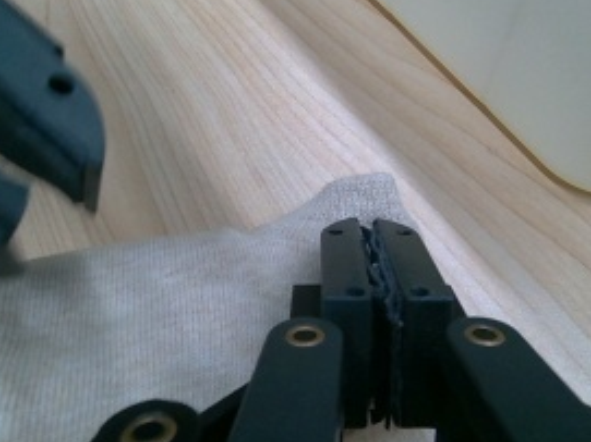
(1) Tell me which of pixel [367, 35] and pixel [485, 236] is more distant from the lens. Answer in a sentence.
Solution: It's pixel [367, 35].
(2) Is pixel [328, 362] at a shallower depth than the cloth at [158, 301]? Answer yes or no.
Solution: yes
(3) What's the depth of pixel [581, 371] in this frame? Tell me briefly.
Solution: Roughly 117 mm from the viewpoint.
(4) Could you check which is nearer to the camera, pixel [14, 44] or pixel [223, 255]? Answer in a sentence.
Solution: Pixel [14, 44] is nearer.
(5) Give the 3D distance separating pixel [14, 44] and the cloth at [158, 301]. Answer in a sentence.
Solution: That's roughly 64 mm.
